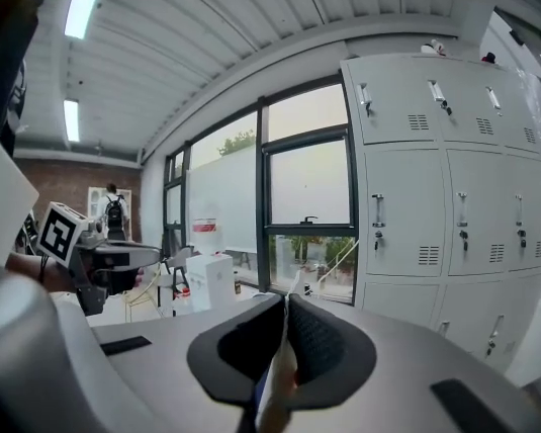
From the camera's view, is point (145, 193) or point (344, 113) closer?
point (344, 113)

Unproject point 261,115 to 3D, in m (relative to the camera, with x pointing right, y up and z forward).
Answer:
(-0.126, 1.188, 1.631)

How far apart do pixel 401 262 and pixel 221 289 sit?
1.28 metres

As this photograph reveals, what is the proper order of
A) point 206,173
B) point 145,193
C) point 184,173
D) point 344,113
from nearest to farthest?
point 344,113, point 206,173, point 184,173, point 145,193

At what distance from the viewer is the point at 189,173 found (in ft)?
8.47

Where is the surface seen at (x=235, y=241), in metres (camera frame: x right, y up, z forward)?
(-0.448, -0.311, 1.904)

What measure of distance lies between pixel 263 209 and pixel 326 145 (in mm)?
885

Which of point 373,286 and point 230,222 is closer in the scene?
point 373,286

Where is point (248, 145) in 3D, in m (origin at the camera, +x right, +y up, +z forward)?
(-0.290, 0.896, 1.833)

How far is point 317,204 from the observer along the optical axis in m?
1.33

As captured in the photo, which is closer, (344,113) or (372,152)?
(372,152)

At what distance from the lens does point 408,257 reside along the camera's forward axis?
15.01 inches

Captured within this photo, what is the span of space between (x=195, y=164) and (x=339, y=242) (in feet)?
8.55

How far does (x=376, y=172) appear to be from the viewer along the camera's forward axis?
44.2 centimetres

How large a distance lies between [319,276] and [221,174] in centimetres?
177.1

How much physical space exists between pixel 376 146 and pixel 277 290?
156.9 centimetres

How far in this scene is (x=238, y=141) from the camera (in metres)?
1.94

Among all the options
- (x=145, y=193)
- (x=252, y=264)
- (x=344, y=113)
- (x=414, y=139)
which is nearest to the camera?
(x=414, y=139)

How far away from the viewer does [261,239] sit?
1.60 m

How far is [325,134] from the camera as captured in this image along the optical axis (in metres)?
1.25

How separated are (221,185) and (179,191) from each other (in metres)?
1.28

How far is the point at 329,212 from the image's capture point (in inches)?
50.14

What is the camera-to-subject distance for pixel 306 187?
138.5cm
